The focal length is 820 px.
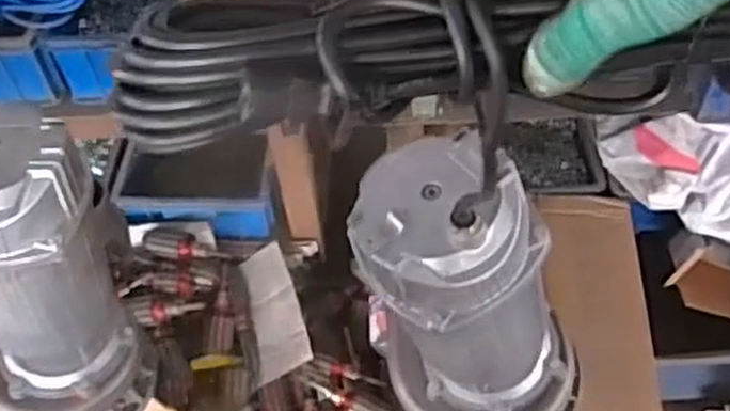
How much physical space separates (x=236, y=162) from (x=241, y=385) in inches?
17.86

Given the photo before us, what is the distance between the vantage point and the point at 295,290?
1511 mm

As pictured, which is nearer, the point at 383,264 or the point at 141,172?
the point at 383,264

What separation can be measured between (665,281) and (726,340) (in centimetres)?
14.7

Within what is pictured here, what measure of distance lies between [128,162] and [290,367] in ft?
1.67

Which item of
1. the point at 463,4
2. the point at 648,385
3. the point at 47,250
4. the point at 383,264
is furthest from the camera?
the point at 648,385

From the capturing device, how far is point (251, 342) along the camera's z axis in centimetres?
150.2

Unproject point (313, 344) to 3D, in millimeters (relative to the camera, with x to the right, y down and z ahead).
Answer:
(-92, 244, 1456)

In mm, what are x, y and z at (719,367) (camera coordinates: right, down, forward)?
(614, 280, 1456)

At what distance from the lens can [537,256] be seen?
0.60m

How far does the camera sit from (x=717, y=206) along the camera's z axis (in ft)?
4.58

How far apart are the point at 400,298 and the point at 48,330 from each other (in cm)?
33.6

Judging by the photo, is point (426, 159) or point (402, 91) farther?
point (426, 159)

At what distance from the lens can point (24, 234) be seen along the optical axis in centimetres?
62.2

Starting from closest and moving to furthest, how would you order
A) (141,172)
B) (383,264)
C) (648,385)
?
1. (383,264)
2. (648,385)
3. (141,172)

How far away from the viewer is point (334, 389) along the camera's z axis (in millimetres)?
1438

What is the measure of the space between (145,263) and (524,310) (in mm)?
1024

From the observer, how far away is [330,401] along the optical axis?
143.3 cm

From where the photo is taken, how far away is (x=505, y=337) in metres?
0.66

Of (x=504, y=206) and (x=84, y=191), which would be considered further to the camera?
(x=84, y=191)

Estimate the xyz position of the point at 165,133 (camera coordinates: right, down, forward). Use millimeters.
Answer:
(-93, -33, 376)

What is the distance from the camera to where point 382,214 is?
573 mm

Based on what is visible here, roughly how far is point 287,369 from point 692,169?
75.9cm
